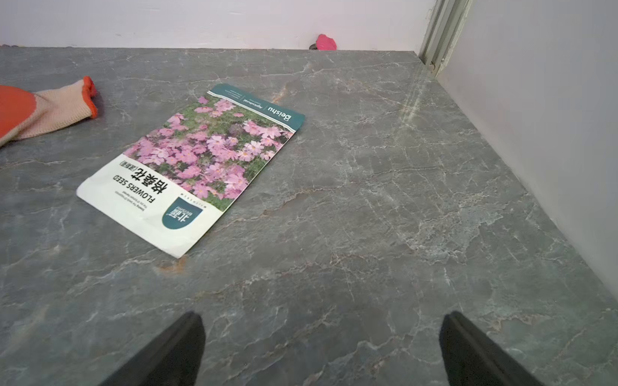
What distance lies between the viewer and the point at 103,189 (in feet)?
0.671

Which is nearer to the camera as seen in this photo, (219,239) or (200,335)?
(200,335)

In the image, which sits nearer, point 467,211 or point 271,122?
point 467,211

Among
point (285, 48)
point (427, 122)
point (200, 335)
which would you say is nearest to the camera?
point (200, 335)

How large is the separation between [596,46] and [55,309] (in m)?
0.451

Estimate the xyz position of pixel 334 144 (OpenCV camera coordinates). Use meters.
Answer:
(0.026, -0.046, 0.253)

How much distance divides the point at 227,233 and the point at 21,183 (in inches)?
6.76

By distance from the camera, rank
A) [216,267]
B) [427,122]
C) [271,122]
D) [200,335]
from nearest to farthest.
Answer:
[200,335] < [216,267] < [271,122] < [427,122]

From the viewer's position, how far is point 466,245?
195 mm

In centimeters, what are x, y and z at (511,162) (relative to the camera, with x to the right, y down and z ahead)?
(23.5, -3.3, 28.1)

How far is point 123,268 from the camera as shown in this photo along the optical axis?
0.569 feet

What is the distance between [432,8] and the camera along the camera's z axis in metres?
0.365

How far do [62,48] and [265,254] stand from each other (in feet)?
1.282

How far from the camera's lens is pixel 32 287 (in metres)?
0.165

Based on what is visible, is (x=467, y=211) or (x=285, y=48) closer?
(x=467, y=211)

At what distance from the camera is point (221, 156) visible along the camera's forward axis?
0.739ft

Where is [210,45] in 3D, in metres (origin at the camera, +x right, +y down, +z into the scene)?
(-0.140, -0.197, 0.360)

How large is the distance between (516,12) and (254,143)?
0.343 m

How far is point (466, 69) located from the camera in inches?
13.96

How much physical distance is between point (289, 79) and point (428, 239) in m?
0.244

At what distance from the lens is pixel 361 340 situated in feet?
0.505

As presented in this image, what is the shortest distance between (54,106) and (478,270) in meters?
0.404

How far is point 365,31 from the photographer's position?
37.9cm
